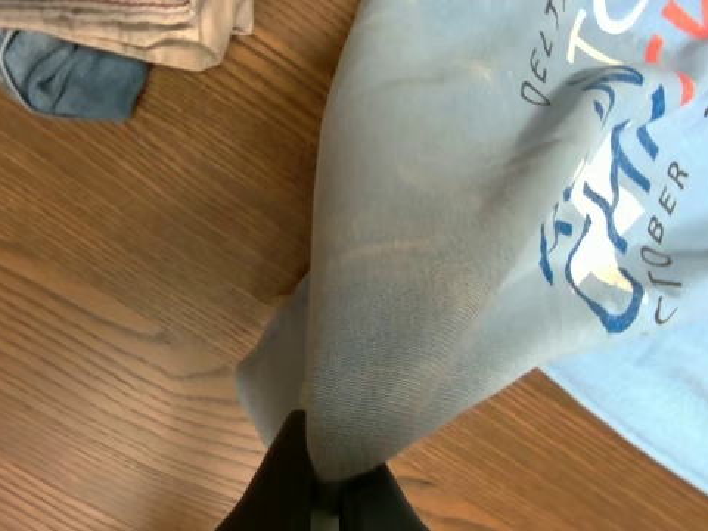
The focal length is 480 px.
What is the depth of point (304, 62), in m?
0.241
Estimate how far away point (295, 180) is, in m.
0.252
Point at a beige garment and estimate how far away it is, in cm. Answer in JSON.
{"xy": [170, 31], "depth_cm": 19.4}
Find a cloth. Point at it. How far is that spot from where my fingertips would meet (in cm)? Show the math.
Where the fingertips would meet: at (322, 435), depth ~ 9.5 cm
Cloth: at (75, 81), depth ~ 21.1 cm
Forward = object depth - fingertip depth = 21.1 - 9.5 = 11.6 cm
Right of the fingertips ~ -11.1 cm
Down from the fingertips ~ -11.6 cm
Distance = sqrt(forward**2 + right**2 + down**2) = sqrt(11.6**2 + (-11.1)**2 + (-11.6)**2) = 19.8 cm
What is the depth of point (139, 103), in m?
0.242
